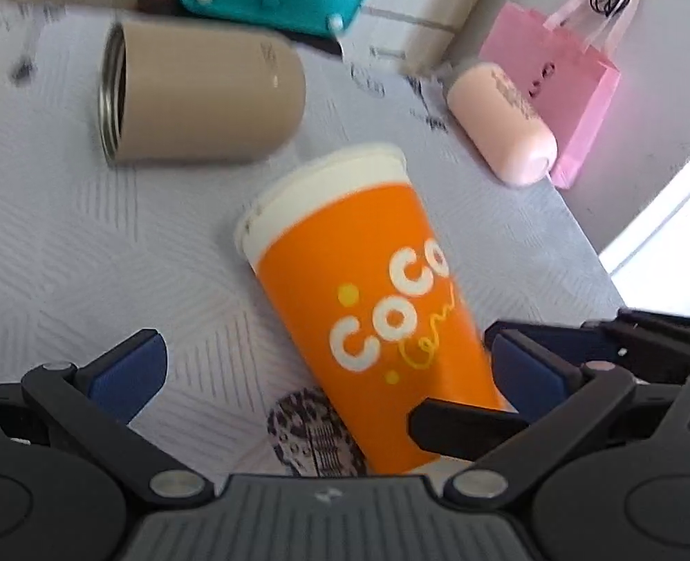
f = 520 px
Please report the distance between the lens and the beige tumbler near (201, 100).
A) 11.3cm
B) 16.0cm
C) 7.9cm
D) 22.6cm
=> D
what is distance of the pink bottle near (502, 122) to the camera
A) 60.8cm
B) 38.5cm
=> B
distance from camera to the white patterned tablecloth near (7, 272)?
A) 19.1cm
B) 26.8cm
=> A
In this picture, how far from the camera is the pink bag near (560, 78)?
A) 82.0cm
B) 346.6cm
C) 39.9cm
D) 168.6cm
=> A
From the camera, how far is pixel (650, 99)?
A) 20.8cm
B) 11.1cm
C) 39.0cm
D) 73.3cm
=> D
